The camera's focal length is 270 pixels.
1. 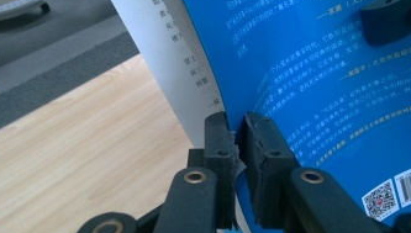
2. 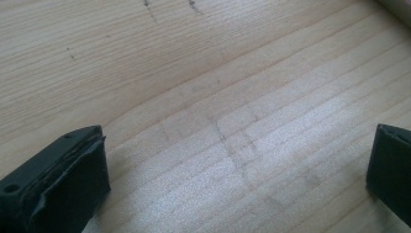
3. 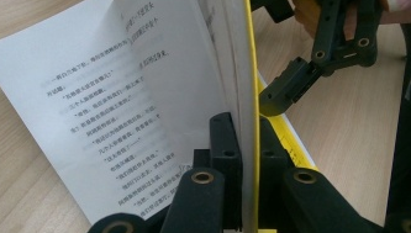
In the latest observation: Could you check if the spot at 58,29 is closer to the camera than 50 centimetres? Yes.
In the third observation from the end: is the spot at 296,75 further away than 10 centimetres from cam Yes.
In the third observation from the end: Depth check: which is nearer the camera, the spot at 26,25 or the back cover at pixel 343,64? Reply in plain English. Of the back cover at pixel 343,64 and the spot at 26,25, the one nearer the lens is the back cover at pixel 343,64.
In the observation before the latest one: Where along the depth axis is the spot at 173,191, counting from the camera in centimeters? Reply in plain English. Looking through the camera, the spot at 173,191 is about 9.7 centimetres away.
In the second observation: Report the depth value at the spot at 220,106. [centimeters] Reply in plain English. The camera sees the spot at 220,106 at a depth of 11.2 centimetres.
